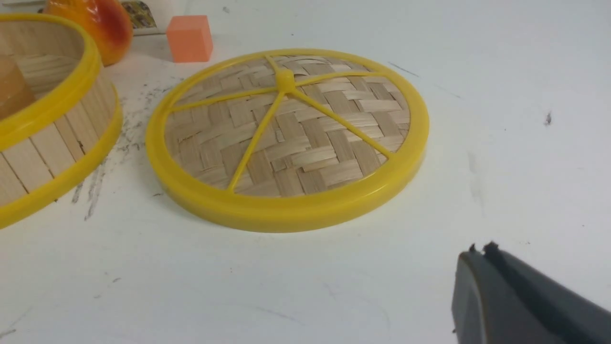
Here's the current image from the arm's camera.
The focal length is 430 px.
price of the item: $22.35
distance from camera to the lid near x=305, y=143 in mm? -> 312 millimetres
If you measured from the camera, would point x=350, y=178 or point x=363, y=44 be closer? -> point x=350, y=178
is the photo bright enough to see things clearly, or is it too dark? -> bright enough
In this picture, how far from the camera is the spot near x=47, y=143 in mm? -> 301 millimetres
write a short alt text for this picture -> A round woven lid with a yellow rim lies on a scuffed white surface, with part of a matching container to its left and a dark gripper at the lower right.
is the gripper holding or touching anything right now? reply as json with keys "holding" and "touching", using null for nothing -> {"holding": null, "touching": null}
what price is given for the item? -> $22.35
